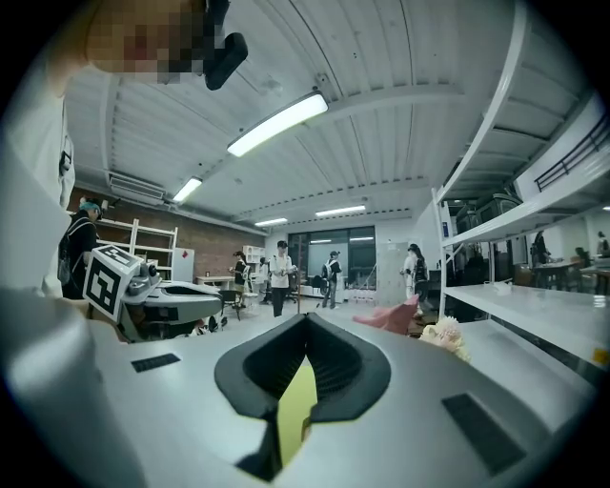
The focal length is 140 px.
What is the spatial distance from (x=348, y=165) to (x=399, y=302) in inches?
149.09

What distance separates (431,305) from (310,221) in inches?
180.59

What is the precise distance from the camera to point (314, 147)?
1895 mm

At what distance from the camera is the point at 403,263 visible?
11.801 ft

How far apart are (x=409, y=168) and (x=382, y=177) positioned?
54.5cm

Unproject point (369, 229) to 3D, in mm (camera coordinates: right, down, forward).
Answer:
(2222, -480, 4722)

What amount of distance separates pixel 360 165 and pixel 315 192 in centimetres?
126.1

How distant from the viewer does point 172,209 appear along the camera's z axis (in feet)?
9.866

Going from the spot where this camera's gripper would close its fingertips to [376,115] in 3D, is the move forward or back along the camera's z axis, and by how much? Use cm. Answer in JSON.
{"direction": "forward", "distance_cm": 116.0}

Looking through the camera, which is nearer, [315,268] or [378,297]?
[378,297]

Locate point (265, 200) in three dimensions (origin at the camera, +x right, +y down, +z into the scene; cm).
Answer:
(-107.0, -115.1, 374.1)

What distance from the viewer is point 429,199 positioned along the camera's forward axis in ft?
8.719

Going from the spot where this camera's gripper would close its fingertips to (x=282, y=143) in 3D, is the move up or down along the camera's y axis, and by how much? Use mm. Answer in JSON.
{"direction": "up", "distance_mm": 1484}

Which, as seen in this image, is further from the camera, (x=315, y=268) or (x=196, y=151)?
(x=315, y=268)

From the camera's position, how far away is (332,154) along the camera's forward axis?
204.7cm

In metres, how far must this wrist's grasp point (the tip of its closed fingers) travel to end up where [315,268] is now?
5.457

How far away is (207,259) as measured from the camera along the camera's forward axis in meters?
4.108

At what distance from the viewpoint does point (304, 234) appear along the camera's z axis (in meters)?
5.805

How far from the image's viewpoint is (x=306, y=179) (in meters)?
2.776

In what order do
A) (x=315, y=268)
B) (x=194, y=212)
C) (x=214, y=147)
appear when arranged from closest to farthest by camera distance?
(x=214, y=147)
(x=194, y=212)
(x=315, y=268)

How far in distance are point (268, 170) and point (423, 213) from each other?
461.6cm

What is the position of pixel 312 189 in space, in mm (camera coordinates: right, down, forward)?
(162, -1222, 3142)

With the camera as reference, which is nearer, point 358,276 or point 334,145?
point 334,145

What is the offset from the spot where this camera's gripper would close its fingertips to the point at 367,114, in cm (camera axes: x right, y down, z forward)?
(73.9, -156.0, 117.3)

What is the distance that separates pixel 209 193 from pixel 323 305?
14.243 ft

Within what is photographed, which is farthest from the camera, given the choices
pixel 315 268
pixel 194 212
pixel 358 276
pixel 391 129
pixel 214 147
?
pixel 315 268

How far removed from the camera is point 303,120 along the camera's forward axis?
1.172 meters
